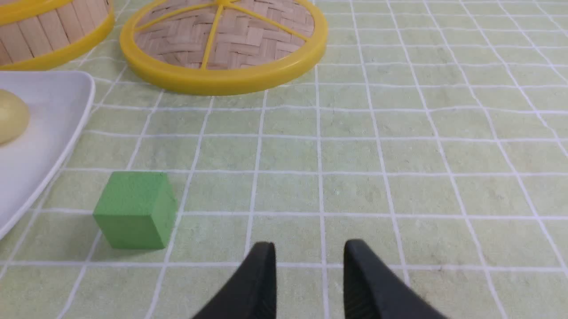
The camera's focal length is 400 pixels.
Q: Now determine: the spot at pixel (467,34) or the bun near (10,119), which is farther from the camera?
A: The more distant is the spot at pixel (467,34).
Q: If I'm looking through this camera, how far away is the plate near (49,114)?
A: Roughly 0.342 m.
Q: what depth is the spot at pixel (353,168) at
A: Estimated at 0.305 m.
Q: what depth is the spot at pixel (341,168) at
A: 0.305 m or so.
